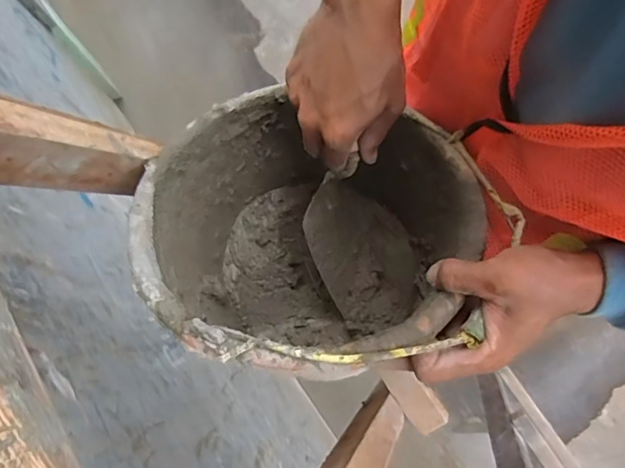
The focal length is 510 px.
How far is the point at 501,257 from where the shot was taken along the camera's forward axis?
1.068 feet

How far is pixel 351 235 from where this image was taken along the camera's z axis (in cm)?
52.1

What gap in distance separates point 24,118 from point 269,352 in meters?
0.229

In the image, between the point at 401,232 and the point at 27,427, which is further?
the point at 401,232

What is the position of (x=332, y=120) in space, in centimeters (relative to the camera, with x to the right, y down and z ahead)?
(1.5, -8.5, 37.9)

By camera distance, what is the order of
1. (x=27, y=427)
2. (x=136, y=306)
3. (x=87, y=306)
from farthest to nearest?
(x=136, y=306), (x=87, y=306), (x=27, y=427)

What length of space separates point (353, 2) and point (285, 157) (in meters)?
0.209

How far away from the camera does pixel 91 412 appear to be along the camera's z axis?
0.552 meters

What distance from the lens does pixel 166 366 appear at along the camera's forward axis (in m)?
0.870

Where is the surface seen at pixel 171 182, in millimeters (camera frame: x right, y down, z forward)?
(-128, -47, 461)

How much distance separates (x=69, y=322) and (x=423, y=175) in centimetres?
47.4

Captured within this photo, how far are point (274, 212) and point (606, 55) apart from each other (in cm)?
36.6

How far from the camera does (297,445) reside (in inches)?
55.45

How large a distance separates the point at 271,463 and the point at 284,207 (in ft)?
2.329

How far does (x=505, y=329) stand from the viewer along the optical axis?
0.328 m

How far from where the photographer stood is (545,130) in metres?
0.310

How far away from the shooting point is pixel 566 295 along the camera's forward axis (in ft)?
1.058

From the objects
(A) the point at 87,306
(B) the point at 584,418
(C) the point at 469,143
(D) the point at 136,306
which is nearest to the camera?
(C) the point at 469,143

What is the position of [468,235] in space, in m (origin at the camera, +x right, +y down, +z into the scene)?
(0.117, 0.001, 0.378)

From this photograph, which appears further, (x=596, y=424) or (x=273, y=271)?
(x=596, y=424)

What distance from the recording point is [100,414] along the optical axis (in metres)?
0.564

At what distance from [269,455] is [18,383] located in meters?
0.997

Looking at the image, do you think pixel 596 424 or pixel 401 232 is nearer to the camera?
pixel 401 232
